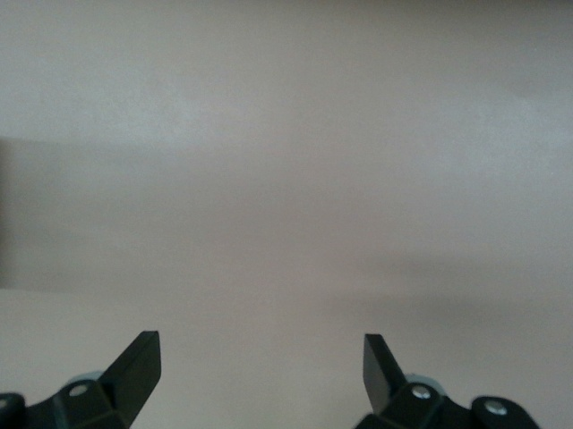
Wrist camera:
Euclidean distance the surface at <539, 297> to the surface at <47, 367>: 33.8 inches
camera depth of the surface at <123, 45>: 21.1 inches
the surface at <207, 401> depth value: 24.0 inches
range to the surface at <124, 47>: 21.2 inches
